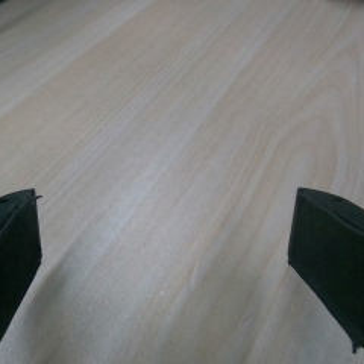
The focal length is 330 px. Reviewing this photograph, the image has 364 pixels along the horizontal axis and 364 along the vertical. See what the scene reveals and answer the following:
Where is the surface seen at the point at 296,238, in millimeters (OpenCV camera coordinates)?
(32, 16, 98)

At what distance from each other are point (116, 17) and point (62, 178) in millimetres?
131

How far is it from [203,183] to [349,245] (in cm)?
6.9

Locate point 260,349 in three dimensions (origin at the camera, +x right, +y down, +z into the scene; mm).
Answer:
(24, 52, 106)

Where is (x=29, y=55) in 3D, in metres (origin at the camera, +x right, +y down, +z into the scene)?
(-0.086, -0.072, 0.176)

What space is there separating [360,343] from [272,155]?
3.62 inches

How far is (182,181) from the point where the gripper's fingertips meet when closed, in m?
0.027

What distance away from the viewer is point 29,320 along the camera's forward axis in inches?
3.91

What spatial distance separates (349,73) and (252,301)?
15.4cm

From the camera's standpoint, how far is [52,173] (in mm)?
132

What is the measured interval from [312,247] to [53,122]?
12.0cm

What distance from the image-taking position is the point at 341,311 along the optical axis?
0.082 m

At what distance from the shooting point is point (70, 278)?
0.358 ft

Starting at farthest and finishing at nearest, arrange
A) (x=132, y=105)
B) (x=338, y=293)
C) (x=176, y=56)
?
(x=176, y=56) → (x=132, y=105) → (x=338, y=293)

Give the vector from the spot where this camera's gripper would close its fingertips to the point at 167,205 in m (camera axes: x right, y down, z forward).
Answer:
(-0.001, 0.002, 0.018)

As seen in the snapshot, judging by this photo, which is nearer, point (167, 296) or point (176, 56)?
point (167, 296)

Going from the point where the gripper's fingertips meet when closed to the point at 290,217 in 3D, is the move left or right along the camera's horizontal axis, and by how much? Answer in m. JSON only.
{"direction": "right", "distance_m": 0.048}

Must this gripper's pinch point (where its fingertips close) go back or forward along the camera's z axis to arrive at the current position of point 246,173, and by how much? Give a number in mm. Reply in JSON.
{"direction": "forward", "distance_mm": 33}

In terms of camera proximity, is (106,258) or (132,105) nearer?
(106,258)

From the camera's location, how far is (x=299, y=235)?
3.80 inches

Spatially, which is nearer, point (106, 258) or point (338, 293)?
point (338, 293)

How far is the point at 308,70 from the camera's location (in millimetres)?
200

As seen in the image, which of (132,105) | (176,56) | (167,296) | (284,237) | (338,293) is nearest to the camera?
(338,293)

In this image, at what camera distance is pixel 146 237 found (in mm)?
122

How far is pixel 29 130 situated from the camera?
0.144m

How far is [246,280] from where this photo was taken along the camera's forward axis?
0.119 m

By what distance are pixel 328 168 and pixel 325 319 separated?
67 millimetres
